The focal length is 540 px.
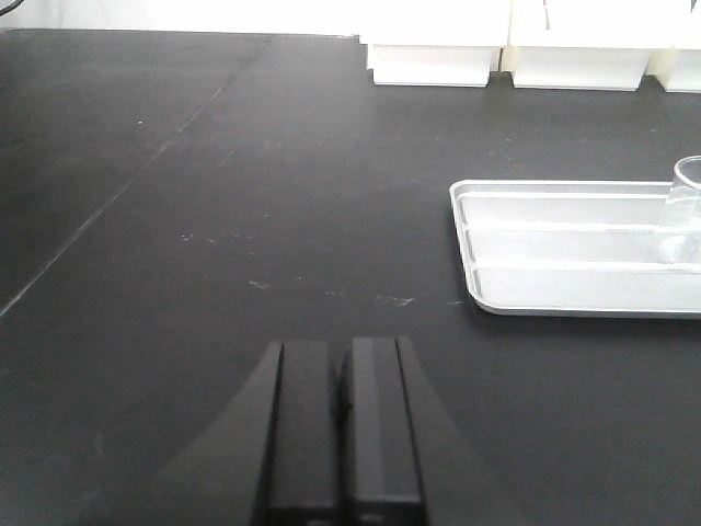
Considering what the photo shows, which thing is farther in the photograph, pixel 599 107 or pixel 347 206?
pixel 599 107

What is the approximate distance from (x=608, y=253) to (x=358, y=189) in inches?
7.27

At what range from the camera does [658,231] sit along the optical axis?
368 millimetres

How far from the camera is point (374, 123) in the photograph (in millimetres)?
539

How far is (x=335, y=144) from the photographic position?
50.2 centimetres

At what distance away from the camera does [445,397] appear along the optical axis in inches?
10.59

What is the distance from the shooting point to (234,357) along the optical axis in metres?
0.291

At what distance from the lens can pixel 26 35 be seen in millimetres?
860

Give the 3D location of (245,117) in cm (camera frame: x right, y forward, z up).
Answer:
(-9.7, 55.6, 12.6)

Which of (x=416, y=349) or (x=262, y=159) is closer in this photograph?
(x=416, y=349)

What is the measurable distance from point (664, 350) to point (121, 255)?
332mm

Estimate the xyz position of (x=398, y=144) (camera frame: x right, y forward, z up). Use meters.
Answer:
(0.053, 0.498, 0.089)

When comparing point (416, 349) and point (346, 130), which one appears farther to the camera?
point (346, 130)

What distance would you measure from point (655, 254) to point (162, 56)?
64.3cm

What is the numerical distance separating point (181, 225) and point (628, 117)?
428 mm

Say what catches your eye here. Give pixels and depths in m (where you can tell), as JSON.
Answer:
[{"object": "silver tray", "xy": [569, 247], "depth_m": 0.358}, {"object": "clear beaker", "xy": [688, 208]}]

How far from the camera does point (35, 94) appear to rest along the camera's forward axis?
24.71 inches

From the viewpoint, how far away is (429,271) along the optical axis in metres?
0.346
